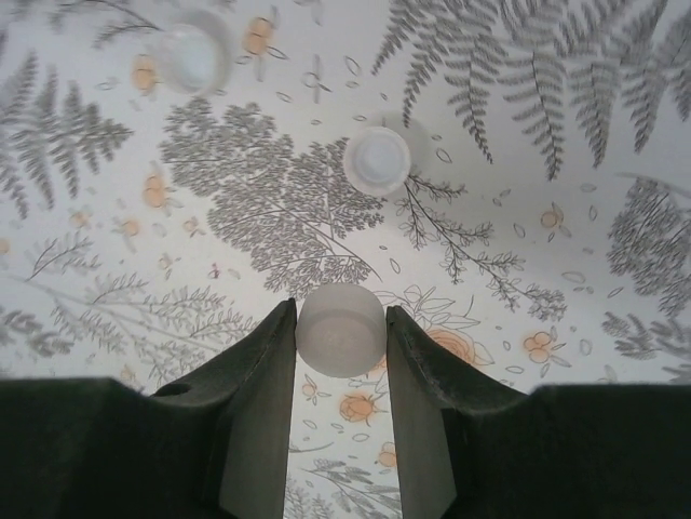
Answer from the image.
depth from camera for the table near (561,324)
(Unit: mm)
~215 millimetres
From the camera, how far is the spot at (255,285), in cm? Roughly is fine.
~24 centimetres
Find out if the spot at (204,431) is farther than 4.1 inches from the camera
No
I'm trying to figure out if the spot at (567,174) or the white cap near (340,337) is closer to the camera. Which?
The white cap near (340,337)
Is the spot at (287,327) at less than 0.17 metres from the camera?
Yes
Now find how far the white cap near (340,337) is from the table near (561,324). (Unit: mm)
~135 millimetres
